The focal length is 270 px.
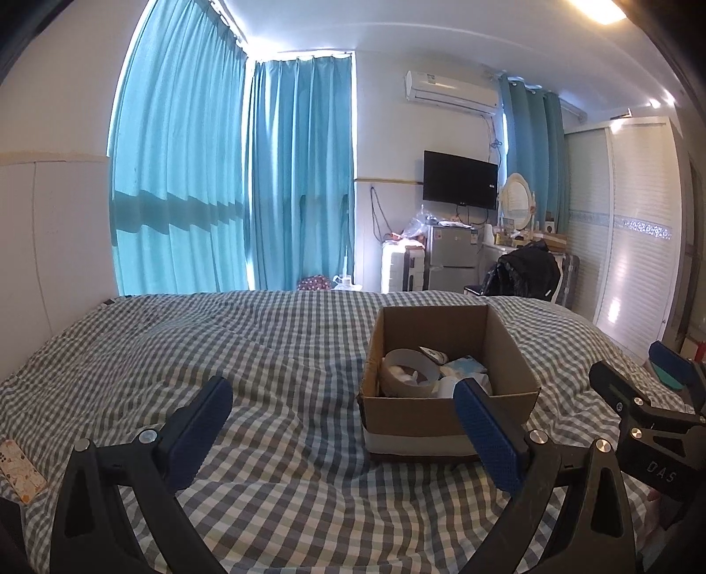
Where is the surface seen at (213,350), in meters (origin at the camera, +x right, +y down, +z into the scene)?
(-0.209, 0.077, 0.402)

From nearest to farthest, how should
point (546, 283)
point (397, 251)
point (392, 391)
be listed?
1. point (392, 391)
2. point (546, 283)
3. point (397, 251)

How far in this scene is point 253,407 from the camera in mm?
322

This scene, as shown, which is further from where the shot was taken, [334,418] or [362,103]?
[362,103]

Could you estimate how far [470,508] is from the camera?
0.19m

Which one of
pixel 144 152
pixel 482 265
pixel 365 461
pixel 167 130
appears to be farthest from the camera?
pixel 482 265

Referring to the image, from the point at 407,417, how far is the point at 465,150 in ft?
8.12

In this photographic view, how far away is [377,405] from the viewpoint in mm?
246

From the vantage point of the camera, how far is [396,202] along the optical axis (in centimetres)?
214.3

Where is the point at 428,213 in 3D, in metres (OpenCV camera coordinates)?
(0.697, -0.722, 2.054)

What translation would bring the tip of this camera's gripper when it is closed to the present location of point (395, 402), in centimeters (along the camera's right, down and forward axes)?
(5.0, 5.9, 10.9)

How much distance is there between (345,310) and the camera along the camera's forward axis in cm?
62.5

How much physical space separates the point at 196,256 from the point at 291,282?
1.19m

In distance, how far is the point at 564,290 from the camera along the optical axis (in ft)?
6.34

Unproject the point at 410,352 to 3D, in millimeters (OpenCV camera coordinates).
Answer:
(99, 72, 385)

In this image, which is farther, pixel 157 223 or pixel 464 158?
pixel 464 158

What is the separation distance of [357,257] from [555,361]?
2.03 meters

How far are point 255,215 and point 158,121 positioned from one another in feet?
4.53

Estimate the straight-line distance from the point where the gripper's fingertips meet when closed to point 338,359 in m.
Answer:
0.34

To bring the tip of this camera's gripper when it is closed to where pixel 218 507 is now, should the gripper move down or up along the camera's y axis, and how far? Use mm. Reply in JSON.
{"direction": "down", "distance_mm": 117}

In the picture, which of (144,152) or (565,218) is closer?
(144,152)

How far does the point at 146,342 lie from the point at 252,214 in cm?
198.6

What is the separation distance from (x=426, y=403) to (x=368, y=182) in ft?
7.13

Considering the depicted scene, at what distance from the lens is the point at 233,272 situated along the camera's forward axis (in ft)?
6.20

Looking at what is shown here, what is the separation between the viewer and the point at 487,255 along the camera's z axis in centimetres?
207.6

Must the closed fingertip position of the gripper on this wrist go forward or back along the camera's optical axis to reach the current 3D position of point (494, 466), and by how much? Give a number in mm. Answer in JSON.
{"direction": "back", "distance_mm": 65}

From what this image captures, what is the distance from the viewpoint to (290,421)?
31.4cm
